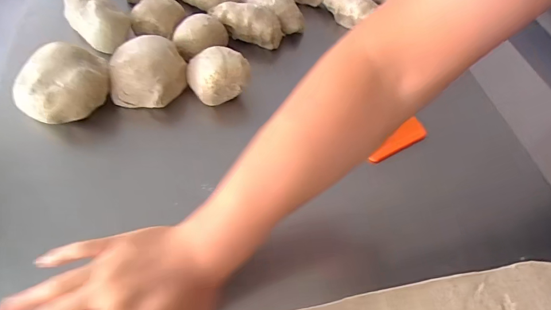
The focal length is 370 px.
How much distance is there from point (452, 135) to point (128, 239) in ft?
1.59

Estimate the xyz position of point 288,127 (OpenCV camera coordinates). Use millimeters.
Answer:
(11, -23, 316)

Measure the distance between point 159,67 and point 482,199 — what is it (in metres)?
0.52

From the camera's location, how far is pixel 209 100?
538 mm

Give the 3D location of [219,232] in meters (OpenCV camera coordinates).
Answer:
(-0.051, 0.070, 0.337)

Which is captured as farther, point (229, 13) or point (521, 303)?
point (229, 13)

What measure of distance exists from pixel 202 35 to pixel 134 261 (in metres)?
0.37

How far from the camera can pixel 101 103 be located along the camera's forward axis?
1.671ft

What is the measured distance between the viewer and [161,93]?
0.51 meters

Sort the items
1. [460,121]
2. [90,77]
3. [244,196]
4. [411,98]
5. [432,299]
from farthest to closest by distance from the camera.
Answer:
[460,121], [90,77], [432,299], [244,196], [411,98]

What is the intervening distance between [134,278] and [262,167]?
15.1 centimetres

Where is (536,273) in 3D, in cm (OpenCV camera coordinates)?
(30.6, 13.9, 43.5)

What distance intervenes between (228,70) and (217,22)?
5.15 inches

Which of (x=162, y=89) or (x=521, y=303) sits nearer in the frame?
(x=521, y=303)

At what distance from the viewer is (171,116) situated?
55.7cm

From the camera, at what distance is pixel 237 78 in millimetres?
521

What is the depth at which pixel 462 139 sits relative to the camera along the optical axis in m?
0.58

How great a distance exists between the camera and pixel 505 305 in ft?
1.35

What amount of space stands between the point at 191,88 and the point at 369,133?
1.055 feet

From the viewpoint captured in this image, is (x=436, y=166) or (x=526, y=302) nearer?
(x=526, y=302)

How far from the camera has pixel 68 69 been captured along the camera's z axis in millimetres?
486

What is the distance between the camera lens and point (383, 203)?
24.09 inches

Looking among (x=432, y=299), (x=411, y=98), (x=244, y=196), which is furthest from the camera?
(x=432, y=299)
